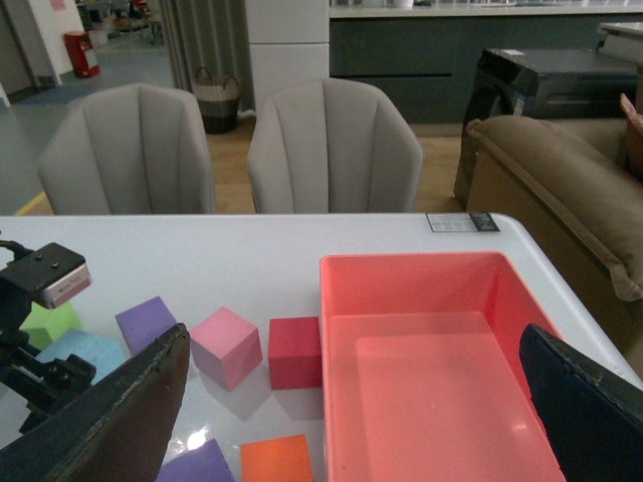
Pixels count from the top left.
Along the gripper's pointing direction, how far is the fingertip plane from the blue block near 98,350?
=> 21.4 centimetres
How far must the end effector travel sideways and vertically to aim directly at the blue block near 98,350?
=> 23.1 centimetres left / 22.0 centimetres down
